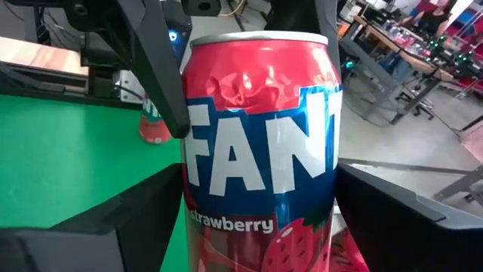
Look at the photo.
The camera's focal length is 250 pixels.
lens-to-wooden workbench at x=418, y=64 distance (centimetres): 252.6
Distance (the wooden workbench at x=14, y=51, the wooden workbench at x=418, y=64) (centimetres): 312.6
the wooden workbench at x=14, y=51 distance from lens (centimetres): 50.5
